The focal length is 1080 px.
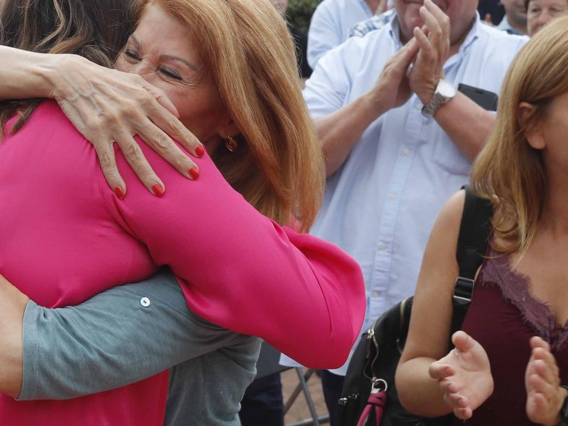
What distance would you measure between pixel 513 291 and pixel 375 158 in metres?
0.91

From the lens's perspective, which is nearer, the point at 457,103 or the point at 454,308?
the point at 454,308

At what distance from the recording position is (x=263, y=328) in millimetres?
1333

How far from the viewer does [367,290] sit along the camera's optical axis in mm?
2892

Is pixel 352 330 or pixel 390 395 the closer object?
pixel 352 330

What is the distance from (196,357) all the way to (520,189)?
38.0 inches

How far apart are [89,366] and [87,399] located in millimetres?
86

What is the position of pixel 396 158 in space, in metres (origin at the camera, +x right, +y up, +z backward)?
(0.30, 0.14, -2.90)

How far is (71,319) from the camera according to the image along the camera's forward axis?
1265 millimetres

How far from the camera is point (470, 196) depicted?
223cm

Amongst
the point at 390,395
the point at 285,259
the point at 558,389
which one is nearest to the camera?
the point at 285,259

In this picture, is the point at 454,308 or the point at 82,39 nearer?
the point at 82,39

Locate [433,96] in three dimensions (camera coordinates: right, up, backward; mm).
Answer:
(366, 286, -2712)

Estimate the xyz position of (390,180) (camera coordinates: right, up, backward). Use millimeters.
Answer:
(278, 86, -2872)

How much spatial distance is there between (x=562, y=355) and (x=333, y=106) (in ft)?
3.99

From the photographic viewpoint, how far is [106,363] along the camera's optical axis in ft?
4.15

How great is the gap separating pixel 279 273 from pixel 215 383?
0.97ft

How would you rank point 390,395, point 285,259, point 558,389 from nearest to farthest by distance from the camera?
point 285,259 → point 558,389 → point 390,395

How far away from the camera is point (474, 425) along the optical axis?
2.12 metres

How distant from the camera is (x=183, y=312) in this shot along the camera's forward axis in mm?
1338

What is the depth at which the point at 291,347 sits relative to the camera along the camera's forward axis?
137 cm

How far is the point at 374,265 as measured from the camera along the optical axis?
284 centimetres

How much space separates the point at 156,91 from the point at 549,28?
1100 millimetres
